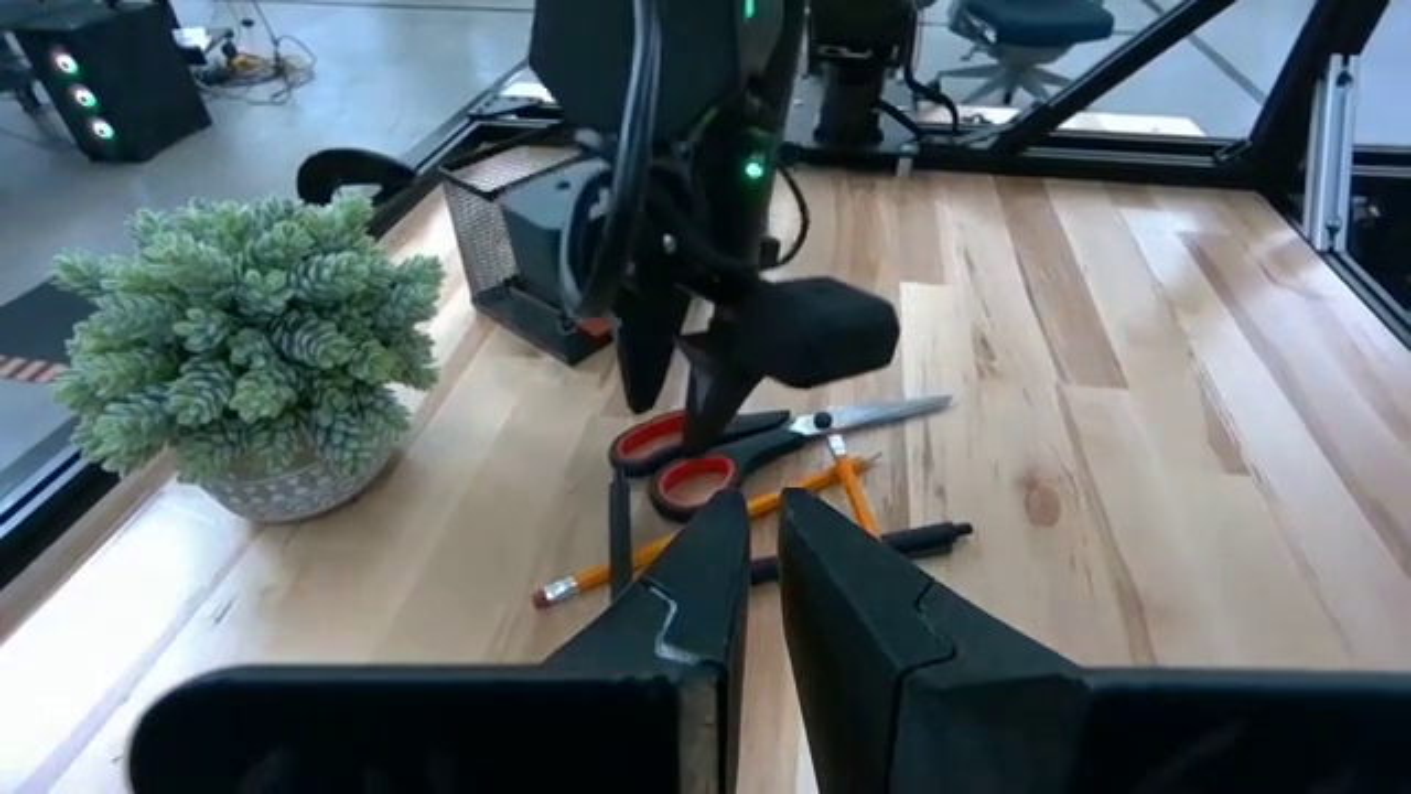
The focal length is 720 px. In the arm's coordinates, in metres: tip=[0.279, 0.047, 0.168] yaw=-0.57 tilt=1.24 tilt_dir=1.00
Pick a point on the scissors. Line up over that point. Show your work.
Scissors: pixel (766, 433)
Where the gripper would land: below the image
Offset right in the image ≈ 0.016 m
Offset up in the image ≈ 0.216 m
Image right, in the arm's axes = (cos(yaw), sin(yaw)) = (cos(-0.57), sin(-0.57)) = (0.842, -0.540)
Image up, in the arm's axes = (-sin(yaw), cos(yaw)) = (0.540, 0.842)
Move = offset right · image right + offset up · image up = 0.016 · (0.842, -0.540) + 0.216 · (0.540, 0.842) = (0.130, 0.173) m
Goal = tip + move = (0.279, 0.047) + (0.130, 0.173) = (0.409, 0.220) m
Distance to move = √(0.130² + 0.173²) = 0.216 m
Already lined up (within 0.02 m)? 0.216 ≥ 0.02, so no
